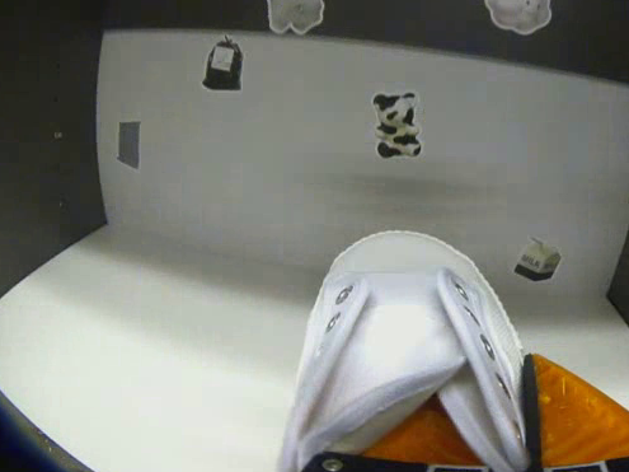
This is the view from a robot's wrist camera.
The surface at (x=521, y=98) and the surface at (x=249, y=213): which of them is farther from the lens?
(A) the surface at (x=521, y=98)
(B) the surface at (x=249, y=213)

(B) the surface at (x=249, y=213)

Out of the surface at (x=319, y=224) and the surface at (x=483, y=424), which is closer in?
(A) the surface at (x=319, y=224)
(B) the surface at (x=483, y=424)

(B) the surface at (x=483, y=424)

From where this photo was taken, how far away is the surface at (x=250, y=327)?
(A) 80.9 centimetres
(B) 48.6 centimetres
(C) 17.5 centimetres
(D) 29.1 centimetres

(D) 29.1 centimetres

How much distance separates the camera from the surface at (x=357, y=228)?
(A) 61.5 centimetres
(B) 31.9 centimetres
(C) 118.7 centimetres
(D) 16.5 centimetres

(B) 31.9 centimetres

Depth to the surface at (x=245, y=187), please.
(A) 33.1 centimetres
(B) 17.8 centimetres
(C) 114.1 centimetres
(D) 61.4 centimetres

(A) 33.1 centimetres

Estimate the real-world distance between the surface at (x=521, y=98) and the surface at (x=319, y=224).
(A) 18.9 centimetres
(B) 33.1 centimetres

(A) 18.9 centimetres

